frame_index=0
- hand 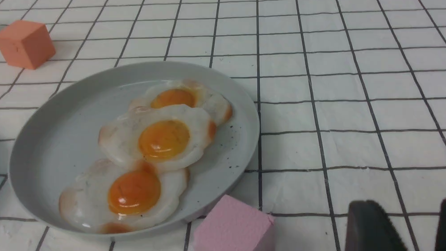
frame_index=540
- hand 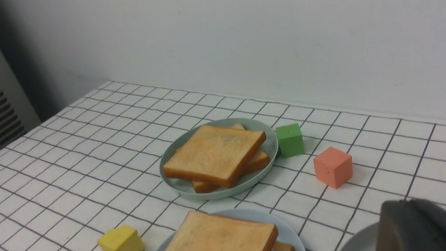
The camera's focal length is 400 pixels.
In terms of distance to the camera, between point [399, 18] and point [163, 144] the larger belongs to point [163, 144].
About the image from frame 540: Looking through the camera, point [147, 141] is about 74 cm away.
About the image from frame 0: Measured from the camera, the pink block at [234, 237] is 22 cm away.
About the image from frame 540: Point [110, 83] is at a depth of 101 cm.
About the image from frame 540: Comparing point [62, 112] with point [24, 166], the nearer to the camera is point [24, 166].
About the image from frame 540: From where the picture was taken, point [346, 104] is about 66 cm away.
